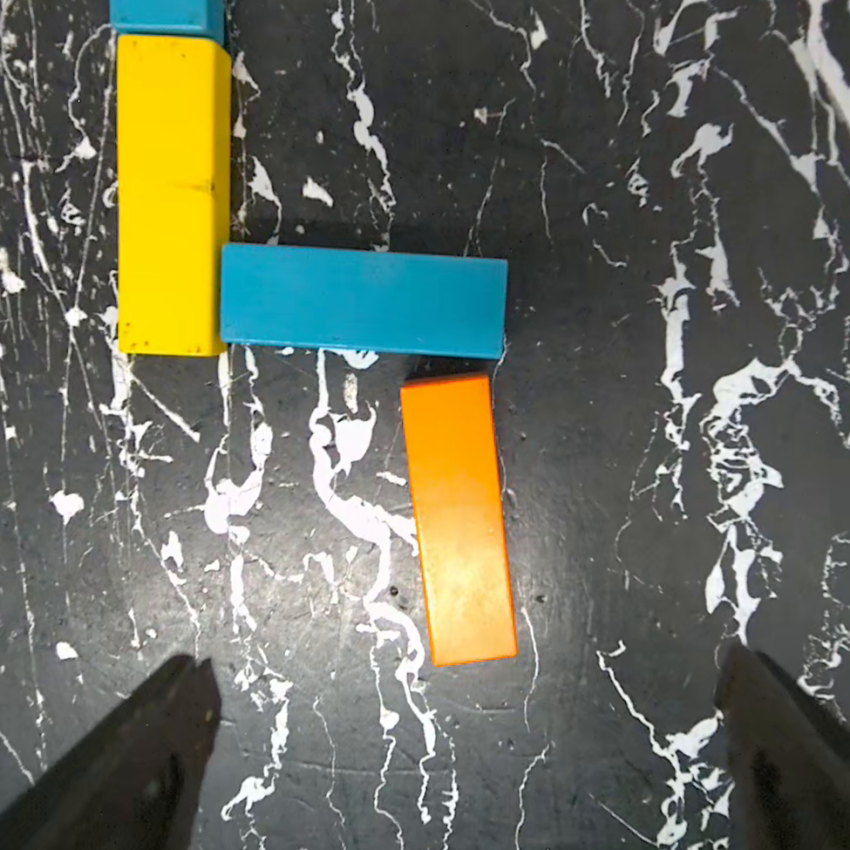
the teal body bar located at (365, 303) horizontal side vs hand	left
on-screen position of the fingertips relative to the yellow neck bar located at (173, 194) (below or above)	below
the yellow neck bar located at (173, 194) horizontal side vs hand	left
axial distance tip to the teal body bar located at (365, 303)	11 centimetres
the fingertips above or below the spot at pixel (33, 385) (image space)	below
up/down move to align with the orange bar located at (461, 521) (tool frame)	5 centimetres down
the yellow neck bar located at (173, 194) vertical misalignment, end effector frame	5 centimetres up
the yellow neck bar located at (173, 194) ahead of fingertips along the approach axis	12 centimetres
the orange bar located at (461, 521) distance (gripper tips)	10 centimetres
